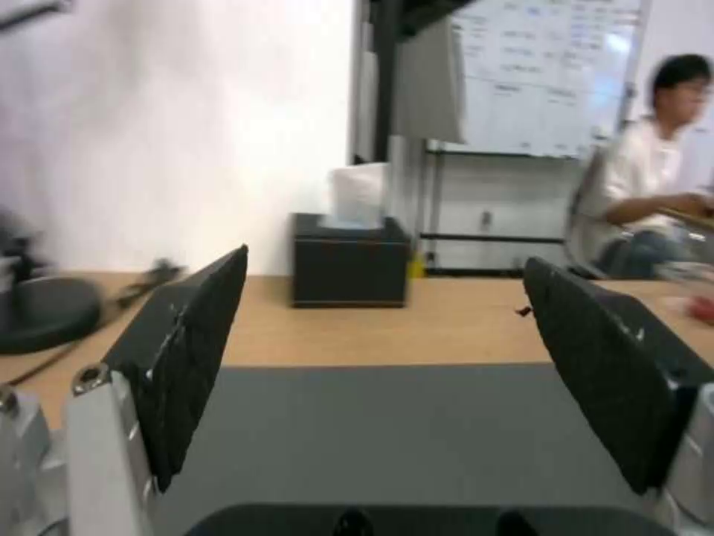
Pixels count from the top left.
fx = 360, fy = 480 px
> Work out whether the point at (x=490, y=464) or the point at (x=196, y=208) is the more distant one.
the point at (x=196, y=208)
> Work out whether the point at (x=393, y=297) or the point at (x=590, y=54) is the more distant one.
the point at (x=590, y=54)
> Work out whether the point at (x=503, y=294) or the point at (x=28, y=253) is the more distant one.
the point at (x=503, y=294)
